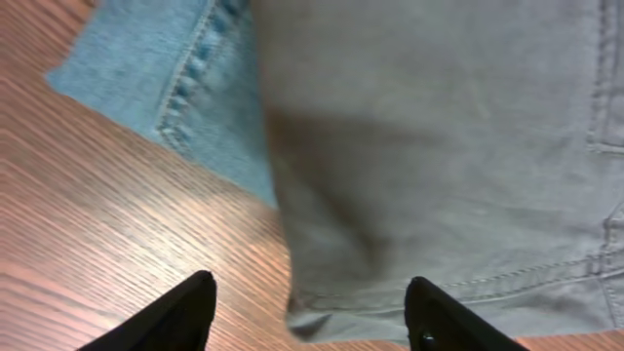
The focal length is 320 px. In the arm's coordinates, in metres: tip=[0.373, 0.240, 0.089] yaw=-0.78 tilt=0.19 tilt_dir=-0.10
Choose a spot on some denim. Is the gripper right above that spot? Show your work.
Denim: pixel (186, 89)
Going straight down, the gripper lands at: (286, 180)
Error right in the picture ≈ -0.049 m
Error up in the picture ≈ 0.053 m
Picture right, in the arm's axes = (cos(yaw), sin(yaw)) = (cos(-0.78), sin(-0.78)) = (0.711, -0.703)
Picture up, in the arm's axes = (-sin(yaw), cos(yaw)) = (0.703, 0.711)
Move = error right × picture right + error up × picture up = -0.049 × (0.711, -0.703) + 0.053 × (0.703, 0.711) = (0.002, 0.072) m
Target = tip + move = (0.373, 0.240) + (0.002, 0.072) = (0.375, 0.312) m
Distance to move = √(0.002² + 0.072²) = 0.072 m
Lined up (within 0.02 m)? 0.072 ≥ 0.02, so no
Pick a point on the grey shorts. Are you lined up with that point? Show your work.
Grey shorts: pixel (439, 146)
Going straight down, the gripper lands at: (286, 180)
Error right in the picture ≈ 0.090 m
Error up in the picture ≈ 0.019 m
Picture right, in the arm's axes = (cos(yaw), sin(yaw)) = (cos(-0.78), sin(-0.78)) = (0.711, -0.703)
Picture up, in the arm's axes = (-sin(yaw), cos(yaw)) = (0.703, 0.711)
Move = error right × picture right + error up × picture up = 0.090 × (0.711, -0.703) + 0.019 × (0.703, 0.711) = (0.077, -0.050) m
Target = tip + move = (0.373, 0.240) + (0.077, -0.050) = (0.450, 0.190) m
Distance to move = √(0.077² + (-0.050)²) = 0.092 m
Lined up (within 0.02 m)? 0.092 ≥ 0.02, so no
